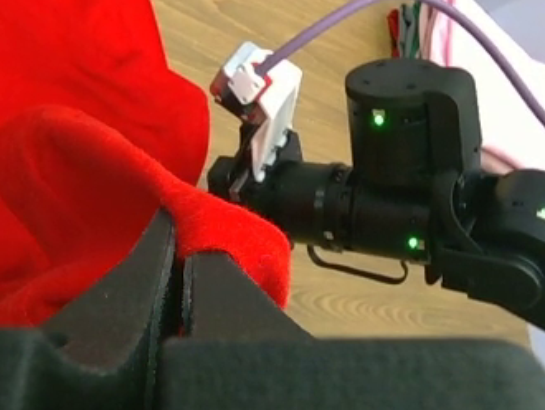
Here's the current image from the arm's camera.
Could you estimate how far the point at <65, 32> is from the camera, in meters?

0.487 m

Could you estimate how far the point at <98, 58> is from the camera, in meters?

0.504 m

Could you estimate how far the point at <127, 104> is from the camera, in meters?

0.515 m

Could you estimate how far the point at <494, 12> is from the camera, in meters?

1.095 m

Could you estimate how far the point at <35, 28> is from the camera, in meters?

0.469 m

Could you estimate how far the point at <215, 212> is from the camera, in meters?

0.134 m

